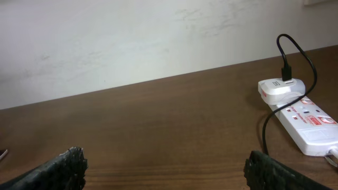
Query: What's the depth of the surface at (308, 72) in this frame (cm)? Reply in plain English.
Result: I'd say 44.4 cm.
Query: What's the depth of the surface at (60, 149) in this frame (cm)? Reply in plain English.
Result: I'd say 41.3 cm.
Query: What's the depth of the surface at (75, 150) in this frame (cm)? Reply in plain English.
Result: I'd say 8.7 cm.
